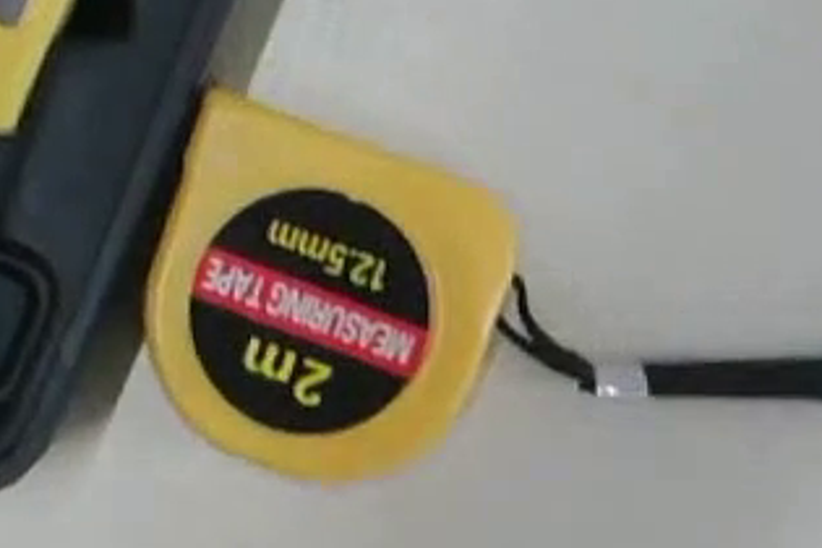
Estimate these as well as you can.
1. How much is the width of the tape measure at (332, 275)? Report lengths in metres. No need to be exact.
0.06 m
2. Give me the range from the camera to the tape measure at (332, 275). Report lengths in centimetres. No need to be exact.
21 cm
